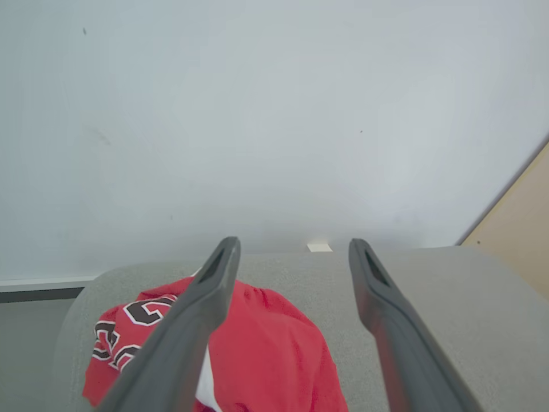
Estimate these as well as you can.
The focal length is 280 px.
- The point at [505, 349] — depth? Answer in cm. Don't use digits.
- thirty-nine centimetres
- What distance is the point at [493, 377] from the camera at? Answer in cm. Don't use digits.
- thirty-five centimetres
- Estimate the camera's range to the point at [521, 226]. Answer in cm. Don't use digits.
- seventy-nine centimetres
